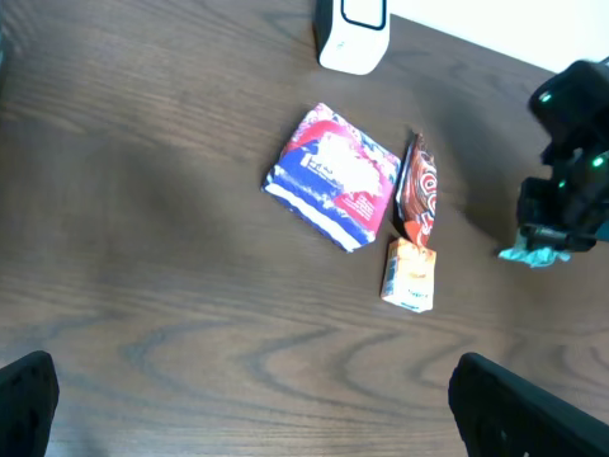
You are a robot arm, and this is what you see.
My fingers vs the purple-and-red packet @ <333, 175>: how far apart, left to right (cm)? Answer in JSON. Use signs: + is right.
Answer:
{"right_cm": 8.8}
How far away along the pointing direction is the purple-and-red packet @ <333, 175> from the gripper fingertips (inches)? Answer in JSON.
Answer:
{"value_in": 14.1}
